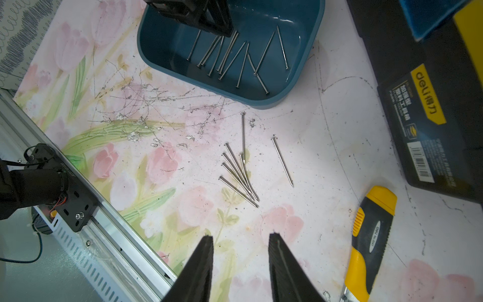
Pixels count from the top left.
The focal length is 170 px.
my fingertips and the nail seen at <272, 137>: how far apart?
About 18.6 centimetres.
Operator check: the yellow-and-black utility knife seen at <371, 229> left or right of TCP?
Right.
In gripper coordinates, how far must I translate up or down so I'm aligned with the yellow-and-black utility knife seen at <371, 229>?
Down by 8.8 centimetres.
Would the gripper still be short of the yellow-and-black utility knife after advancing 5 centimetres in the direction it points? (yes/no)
Yes.
